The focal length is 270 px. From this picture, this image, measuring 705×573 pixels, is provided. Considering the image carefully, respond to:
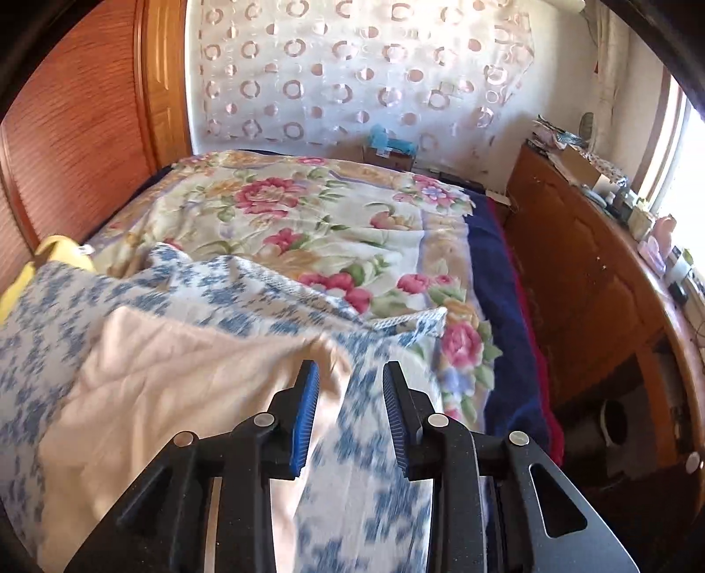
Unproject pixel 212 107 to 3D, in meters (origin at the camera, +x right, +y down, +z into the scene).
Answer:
(-0.976, -1.385, 1.416)

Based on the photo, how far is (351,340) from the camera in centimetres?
20.9

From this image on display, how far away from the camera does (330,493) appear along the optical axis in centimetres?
13.7

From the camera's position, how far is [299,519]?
0.407ft

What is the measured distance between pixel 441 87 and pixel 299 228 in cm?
135.6

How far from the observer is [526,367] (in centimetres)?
50.5

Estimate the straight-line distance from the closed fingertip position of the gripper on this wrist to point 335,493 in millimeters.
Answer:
80

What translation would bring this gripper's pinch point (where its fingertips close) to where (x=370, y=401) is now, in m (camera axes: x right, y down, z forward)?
(0.013, 0.032, 0.051)

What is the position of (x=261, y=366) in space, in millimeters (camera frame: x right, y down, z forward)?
(-57, 42, 170)

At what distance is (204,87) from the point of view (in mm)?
1285

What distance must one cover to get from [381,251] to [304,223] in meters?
0.233

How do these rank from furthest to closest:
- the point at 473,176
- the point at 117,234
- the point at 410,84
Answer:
the point at 473,176 > the point at 410,84 > the point at 117,234

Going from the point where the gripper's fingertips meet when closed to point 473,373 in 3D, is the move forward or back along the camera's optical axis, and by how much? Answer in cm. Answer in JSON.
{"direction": "forward", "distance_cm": 35.9}

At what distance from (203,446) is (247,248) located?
2.109 feet

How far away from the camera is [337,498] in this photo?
13.5 centimetres

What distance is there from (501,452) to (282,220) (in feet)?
2.540

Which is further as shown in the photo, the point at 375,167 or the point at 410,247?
the point at 375,167

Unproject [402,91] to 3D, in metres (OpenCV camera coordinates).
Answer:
(0.318, -1.272, 1.279)

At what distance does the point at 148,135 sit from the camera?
78.5 centimetres

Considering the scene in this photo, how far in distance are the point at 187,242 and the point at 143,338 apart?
579 mm

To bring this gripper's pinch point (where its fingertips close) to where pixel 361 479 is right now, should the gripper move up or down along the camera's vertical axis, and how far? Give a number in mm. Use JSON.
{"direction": "down", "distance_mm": 72}

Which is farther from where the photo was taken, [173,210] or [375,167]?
[375,167]

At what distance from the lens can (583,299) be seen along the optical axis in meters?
0.833

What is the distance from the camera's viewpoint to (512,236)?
1.500 m

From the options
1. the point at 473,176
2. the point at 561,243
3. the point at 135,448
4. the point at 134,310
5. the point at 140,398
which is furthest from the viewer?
the point at 473,176

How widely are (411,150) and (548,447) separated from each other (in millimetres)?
1609

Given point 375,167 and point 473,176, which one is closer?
point 375,167
